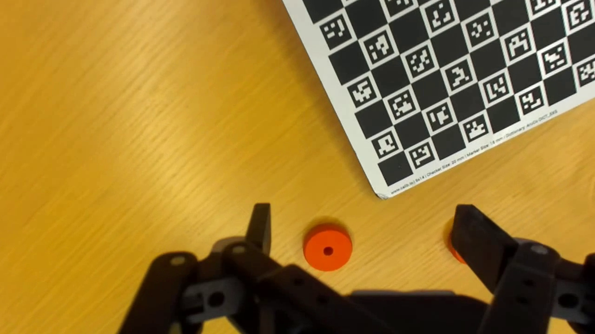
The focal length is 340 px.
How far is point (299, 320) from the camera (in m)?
0.081
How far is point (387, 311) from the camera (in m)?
0.089
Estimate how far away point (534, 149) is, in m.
0.247
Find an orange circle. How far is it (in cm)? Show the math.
Position in the image: (328, 262)
Edges: (302, 246), (352, 246)
Size in the image = 352 - 302 = 50 px
Actual size ≈ 3.7 cm
Depth = focal length × actual size / size in the image = 340 × 3.7 / 50 = 25.2 cm
